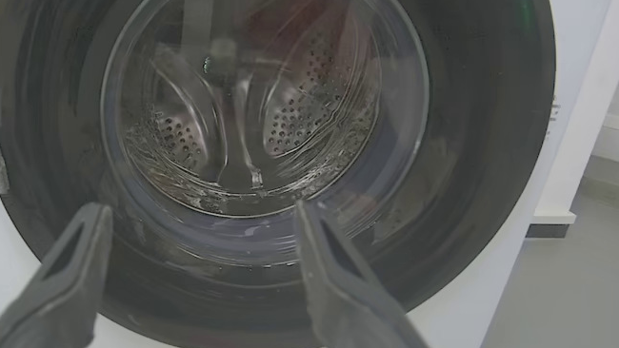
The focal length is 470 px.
### Nearer to camera: the spot at (347, 201), or the spot at (505, 103)?
The spot at (505, 103)

### What's the z-distance of the spot at (546, 266) from the camera?
125.5 cm

### What's the 3D distance the spot at (505, 103) to the spot at (227, 211)?
29.0 cm

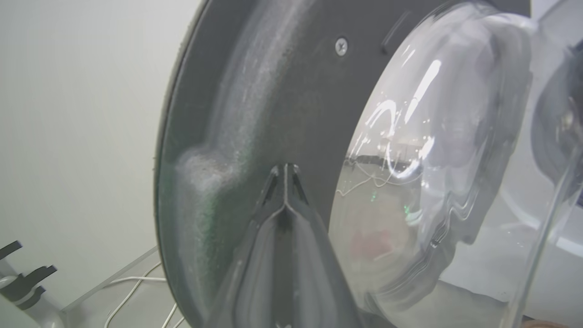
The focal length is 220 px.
### What's the z-distance of the spot at (140, 280) from the camera?
78.7 cm

### What's the 3D distance the spot at (138, 274) to the spot at (140, 280)?
3.0 cm

